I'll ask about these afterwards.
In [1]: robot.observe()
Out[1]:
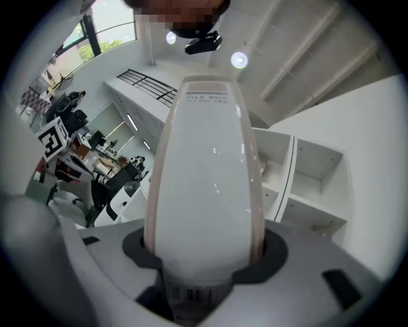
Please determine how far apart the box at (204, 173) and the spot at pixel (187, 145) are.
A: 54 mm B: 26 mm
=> B
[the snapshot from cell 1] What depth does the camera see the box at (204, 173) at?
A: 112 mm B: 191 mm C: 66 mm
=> C
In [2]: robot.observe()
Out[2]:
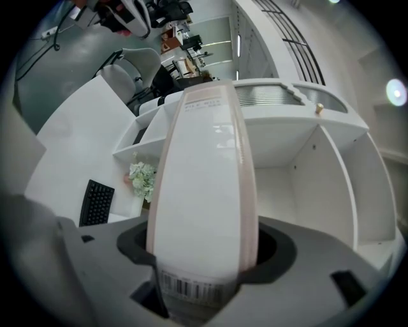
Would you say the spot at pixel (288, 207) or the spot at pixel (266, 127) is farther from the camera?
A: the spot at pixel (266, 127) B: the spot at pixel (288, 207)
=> B
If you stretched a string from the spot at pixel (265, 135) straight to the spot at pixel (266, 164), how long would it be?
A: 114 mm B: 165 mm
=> B
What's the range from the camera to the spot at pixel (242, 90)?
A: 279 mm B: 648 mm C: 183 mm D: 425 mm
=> A
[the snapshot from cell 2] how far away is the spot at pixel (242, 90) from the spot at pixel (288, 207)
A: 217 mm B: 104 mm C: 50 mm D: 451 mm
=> D
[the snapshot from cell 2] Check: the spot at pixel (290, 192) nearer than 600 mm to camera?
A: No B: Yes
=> B
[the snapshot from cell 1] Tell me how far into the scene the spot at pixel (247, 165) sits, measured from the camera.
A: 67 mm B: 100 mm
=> A
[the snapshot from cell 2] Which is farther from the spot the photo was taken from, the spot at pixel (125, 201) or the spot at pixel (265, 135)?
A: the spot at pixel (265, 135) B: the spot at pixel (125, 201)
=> B
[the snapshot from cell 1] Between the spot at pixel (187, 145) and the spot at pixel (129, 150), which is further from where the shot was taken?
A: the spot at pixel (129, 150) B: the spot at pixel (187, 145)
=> A
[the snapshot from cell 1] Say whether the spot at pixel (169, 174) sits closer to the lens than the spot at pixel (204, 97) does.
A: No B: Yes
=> B
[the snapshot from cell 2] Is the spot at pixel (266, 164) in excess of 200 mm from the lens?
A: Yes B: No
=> A
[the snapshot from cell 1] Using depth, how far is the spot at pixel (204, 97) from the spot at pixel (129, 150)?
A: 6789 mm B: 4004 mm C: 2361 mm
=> A
